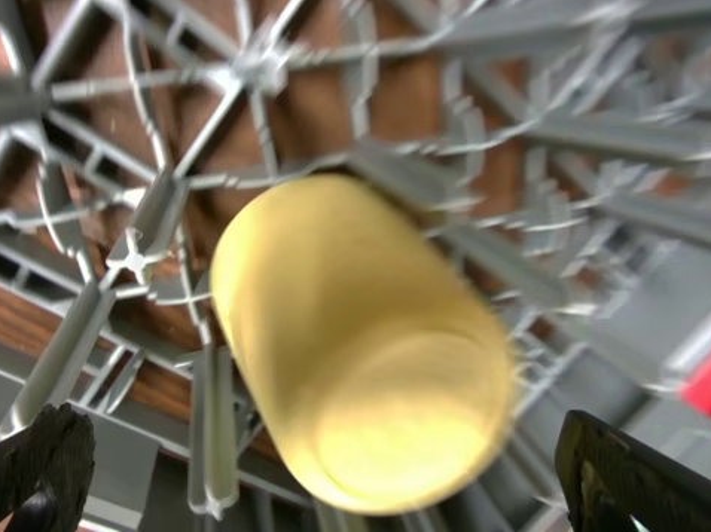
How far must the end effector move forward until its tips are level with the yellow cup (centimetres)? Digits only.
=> 1.4
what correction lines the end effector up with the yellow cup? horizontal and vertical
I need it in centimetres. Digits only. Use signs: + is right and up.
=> (+1.0, +1.2)
